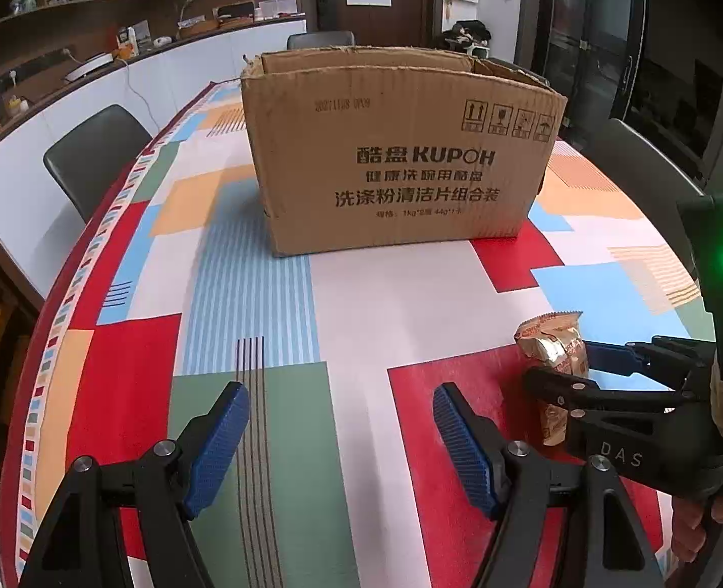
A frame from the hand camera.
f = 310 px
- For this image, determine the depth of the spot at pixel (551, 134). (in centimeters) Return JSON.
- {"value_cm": 18.4}
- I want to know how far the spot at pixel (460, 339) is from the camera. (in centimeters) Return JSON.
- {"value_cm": 20.7}
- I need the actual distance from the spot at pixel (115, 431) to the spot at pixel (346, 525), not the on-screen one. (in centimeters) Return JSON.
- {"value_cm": 16.7}
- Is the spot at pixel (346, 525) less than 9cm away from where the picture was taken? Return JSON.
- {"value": false}
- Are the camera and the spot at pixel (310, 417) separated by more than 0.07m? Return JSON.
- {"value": true}
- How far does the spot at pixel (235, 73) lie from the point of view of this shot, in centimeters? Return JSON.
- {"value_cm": 143.0}
